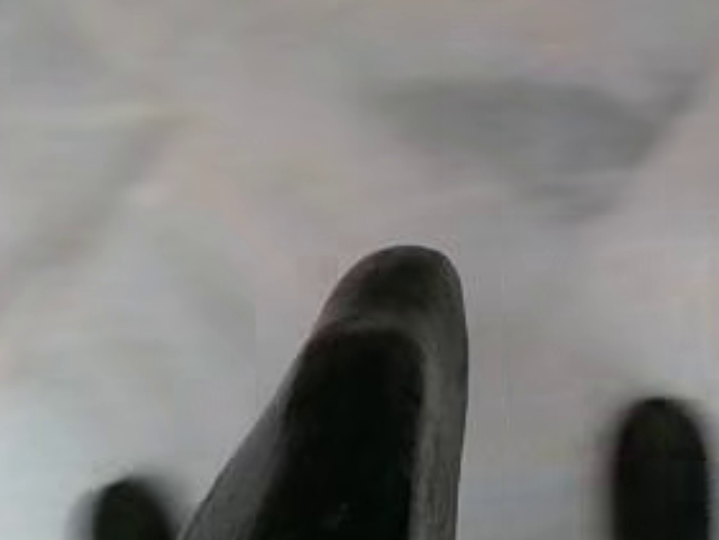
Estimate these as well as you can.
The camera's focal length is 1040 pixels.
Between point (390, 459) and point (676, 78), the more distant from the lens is point (676, 78).
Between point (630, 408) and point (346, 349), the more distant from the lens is point (630, 408).
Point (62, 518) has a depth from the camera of seventy-three centimetres.
